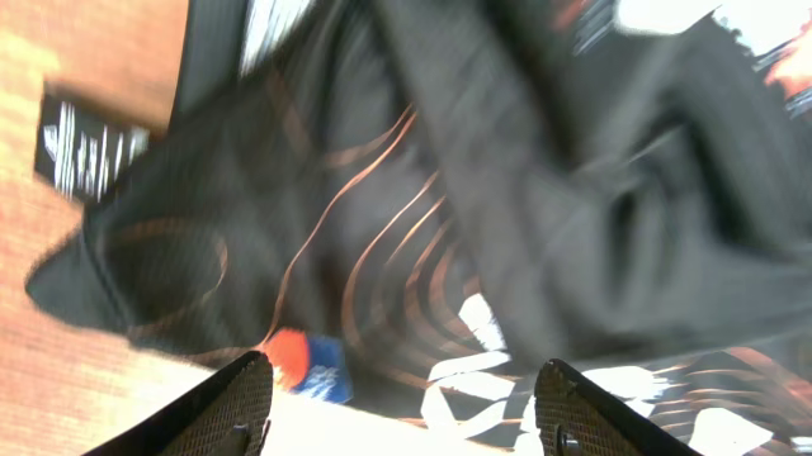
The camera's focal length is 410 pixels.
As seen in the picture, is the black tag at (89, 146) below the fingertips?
No.

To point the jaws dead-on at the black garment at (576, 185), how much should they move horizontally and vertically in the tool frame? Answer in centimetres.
Right 6.1 cm and up 2.2 cm.

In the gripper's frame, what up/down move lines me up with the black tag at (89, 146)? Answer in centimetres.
Up 4.0 cm.

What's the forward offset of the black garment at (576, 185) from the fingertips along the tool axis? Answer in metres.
About 0.068 m.

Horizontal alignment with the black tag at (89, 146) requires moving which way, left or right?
Left.

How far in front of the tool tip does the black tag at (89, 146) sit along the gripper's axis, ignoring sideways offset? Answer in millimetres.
About 51 mm.

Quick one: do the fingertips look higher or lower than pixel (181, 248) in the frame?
Lower.

